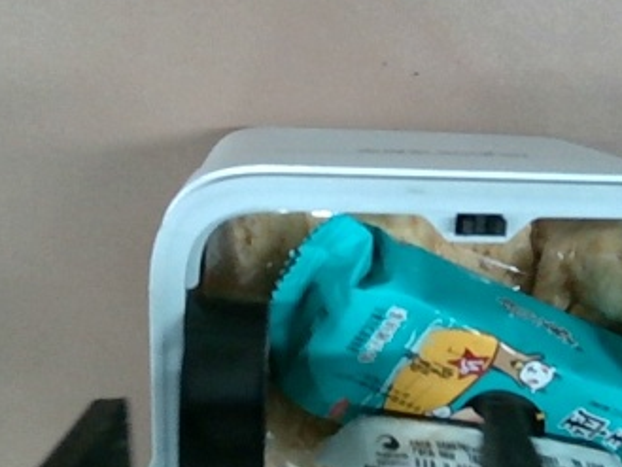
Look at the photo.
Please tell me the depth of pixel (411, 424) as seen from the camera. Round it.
Looks like 7 inches.

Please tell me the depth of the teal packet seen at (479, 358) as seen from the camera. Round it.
Looks like 7 inches.

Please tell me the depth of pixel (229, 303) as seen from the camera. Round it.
Looks like 7 inches.

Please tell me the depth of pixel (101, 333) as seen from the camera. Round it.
Looks like 12 inches.

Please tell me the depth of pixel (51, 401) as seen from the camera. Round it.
Looks like 12 inches.

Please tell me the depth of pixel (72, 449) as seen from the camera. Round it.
Looks like 5 inches.

